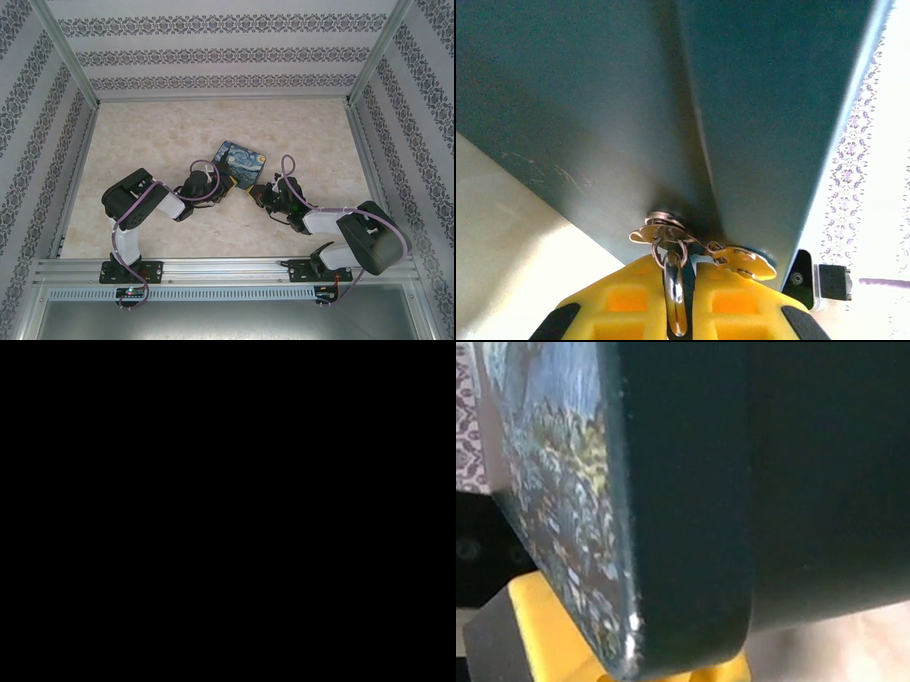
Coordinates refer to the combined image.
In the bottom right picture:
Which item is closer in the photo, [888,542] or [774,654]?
[888,542]

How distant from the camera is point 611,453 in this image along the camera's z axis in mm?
63

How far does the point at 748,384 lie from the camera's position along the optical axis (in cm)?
6.6

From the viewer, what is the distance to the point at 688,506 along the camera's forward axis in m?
0.065

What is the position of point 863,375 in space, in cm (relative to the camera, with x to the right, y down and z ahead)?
(2.2, -1.7, 7.4)

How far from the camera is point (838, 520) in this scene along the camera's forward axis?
7.6 cm

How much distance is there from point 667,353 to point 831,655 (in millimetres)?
129

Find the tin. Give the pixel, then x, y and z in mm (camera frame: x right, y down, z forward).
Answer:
[902, 373], at (28, -17, 76)

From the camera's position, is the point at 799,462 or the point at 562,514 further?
the point at 562,514

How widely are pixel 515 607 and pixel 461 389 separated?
0.750 metres

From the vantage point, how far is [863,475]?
0.249 ft

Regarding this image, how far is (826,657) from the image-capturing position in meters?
0.171

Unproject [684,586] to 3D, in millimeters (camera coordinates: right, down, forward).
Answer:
(0, 8, 66)

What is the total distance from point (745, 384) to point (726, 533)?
0.016 metres

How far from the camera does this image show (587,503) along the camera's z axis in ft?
0.249

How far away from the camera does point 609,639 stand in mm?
75

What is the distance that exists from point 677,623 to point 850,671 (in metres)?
0.109

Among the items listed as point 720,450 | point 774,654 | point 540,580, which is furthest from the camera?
point 774,654
